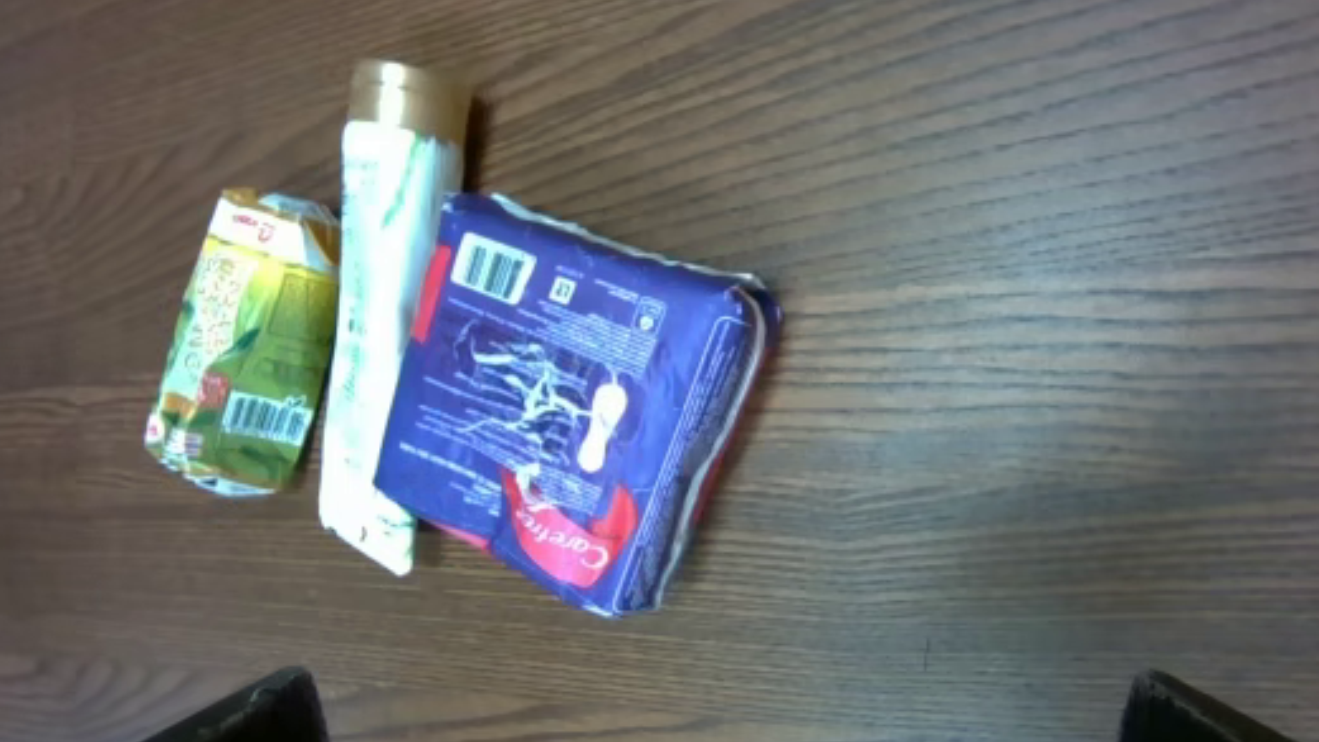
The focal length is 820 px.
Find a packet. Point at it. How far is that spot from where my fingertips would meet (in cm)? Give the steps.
Where the fingertips would meet: at (714, 715), depth ≈ 9.5 cm
Packet: at (254, 333), depth ≈ 36.2 cm
Ahead = object depth − fingertip depth = 36.2 − 9.5 = 26.7 cm
Right of the fingertips ≈ -20.5 cm
Down from the fingertips ≈ -7.1 cm
Straight-line distance = √(ahead² + right² + down²) = √(26.7² + (-20.5)² + (-7.1)²) = 34.4 cm
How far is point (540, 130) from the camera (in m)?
0.355
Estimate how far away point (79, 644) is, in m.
0.479
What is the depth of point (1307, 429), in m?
0.253
